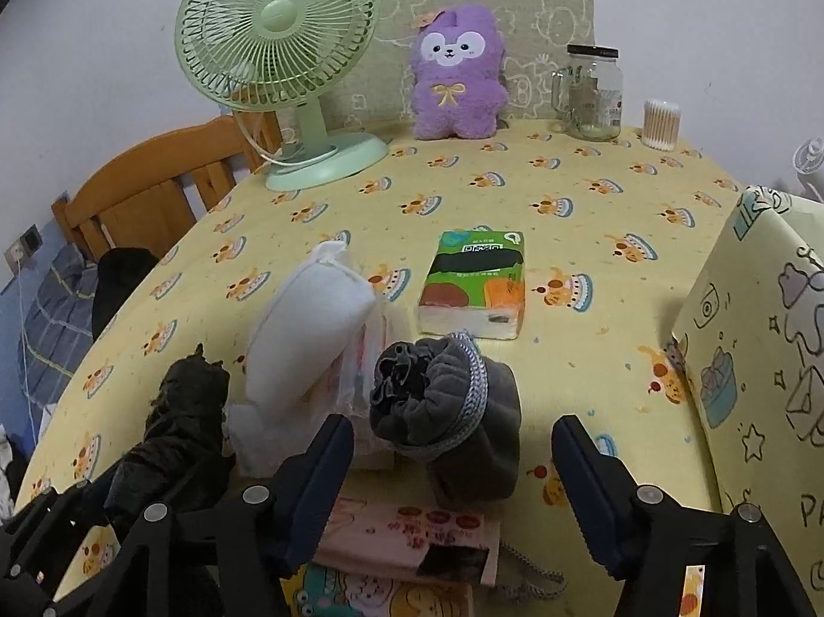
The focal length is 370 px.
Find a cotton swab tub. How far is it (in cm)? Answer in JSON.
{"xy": [660, 123], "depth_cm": 39.7}
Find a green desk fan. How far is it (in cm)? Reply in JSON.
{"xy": [276, 55], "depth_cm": 25.2}
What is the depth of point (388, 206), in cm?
32.3
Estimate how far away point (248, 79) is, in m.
0.258
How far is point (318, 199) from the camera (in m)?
0.361
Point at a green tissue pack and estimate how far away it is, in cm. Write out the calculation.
Location: (476, 284)
Edges: (426, 278), (525, 288)
Size in the image = √((525 − 426)² + (288 − 278)²) = 100 px
Physical size ≈ 5.4 cm
Distance from the camera = focal length × physical size / size in the image = 370 × 5.4 / 100 = 20.0 cm
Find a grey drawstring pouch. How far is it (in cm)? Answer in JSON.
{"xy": [449, 400], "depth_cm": 10.5}
